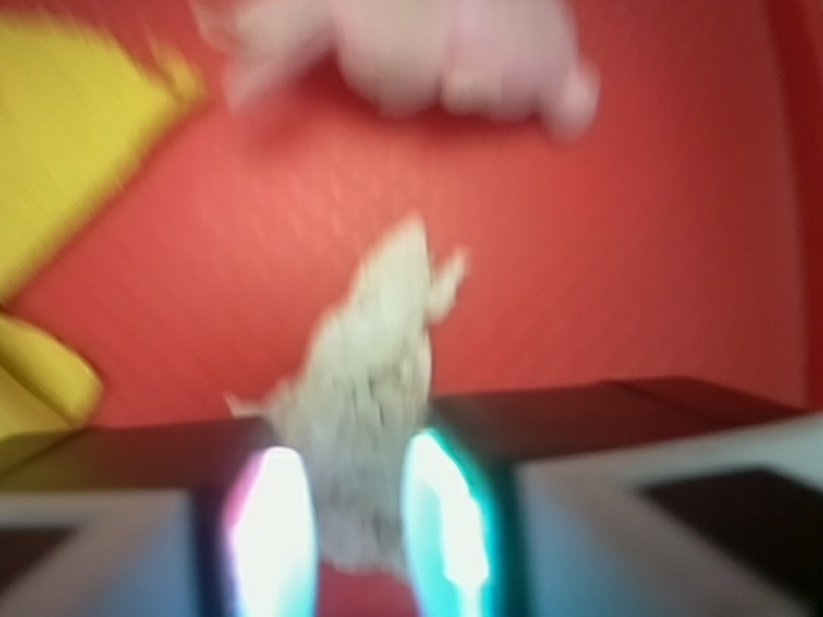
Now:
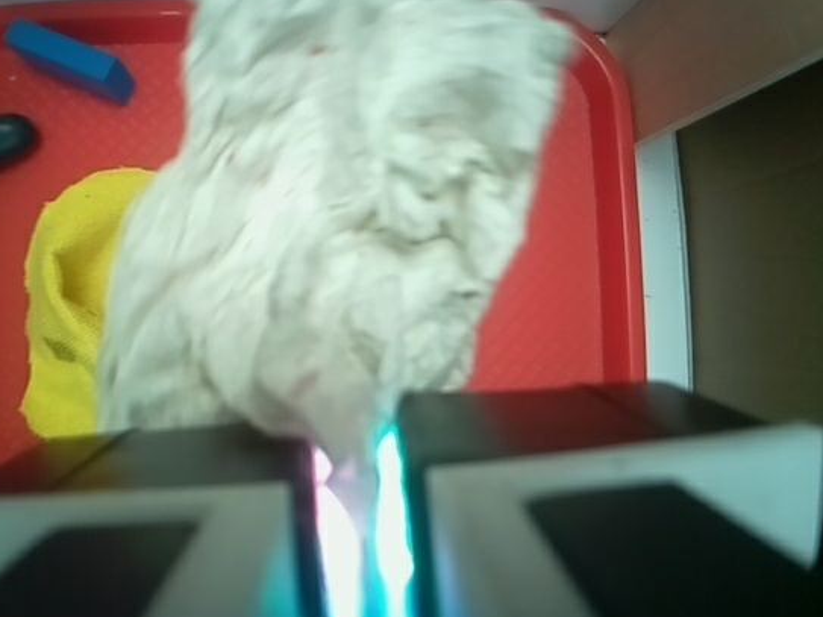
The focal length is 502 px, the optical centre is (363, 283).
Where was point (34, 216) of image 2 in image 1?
out of view
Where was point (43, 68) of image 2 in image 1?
out of view
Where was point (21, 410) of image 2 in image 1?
out of view
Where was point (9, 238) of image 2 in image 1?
out of view
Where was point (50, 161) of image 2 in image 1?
out of view
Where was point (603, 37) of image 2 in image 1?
out of view
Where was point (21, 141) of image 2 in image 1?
out of view
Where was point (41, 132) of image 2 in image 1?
out of view
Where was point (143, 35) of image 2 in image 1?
out of view
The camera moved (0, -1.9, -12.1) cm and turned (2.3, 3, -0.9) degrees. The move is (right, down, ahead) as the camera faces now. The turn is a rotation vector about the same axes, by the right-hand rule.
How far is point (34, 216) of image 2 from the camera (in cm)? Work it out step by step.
Match in image 1: out of view, so can't triangulate
Estimated depth ≈ 26.6 cm
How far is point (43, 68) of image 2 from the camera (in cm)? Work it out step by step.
Match in image 1: out of view, so can't triangulate
Estimated depth ≈ 26.8 cm
